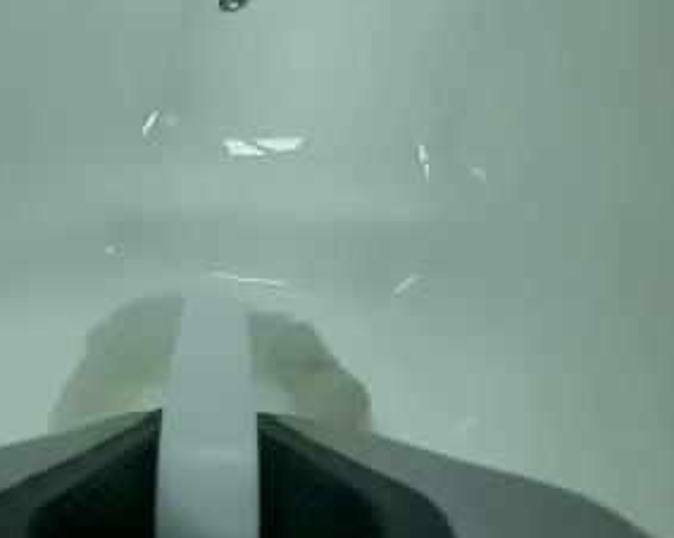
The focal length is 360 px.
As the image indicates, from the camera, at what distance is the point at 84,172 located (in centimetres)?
42.0

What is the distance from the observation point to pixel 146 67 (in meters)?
0.486

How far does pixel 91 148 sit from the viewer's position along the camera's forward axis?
16.79 inches

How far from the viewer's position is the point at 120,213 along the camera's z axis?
444mm

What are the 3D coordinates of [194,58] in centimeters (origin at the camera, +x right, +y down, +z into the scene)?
(-22.6, -36.4, 52.1)

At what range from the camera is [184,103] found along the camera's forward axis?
50.5 cm

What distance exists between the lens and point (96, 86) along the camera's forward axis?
425 millimetres

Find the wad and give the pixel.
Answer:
(296, 377)

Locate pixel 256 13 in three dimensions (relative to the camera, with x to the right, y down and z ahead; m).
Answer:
(-0.114, -0.439, 0.523)

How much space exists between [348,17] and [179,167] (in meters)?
0.350

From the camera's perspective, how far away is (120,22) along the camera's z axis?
439 mm

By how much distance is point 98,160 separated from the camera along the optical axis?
434mm

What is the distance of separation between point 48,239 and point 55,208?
0.152 feet

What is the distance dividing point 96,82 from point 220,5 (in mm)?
282

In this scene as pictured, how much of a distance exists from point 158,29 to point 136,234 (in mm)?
385
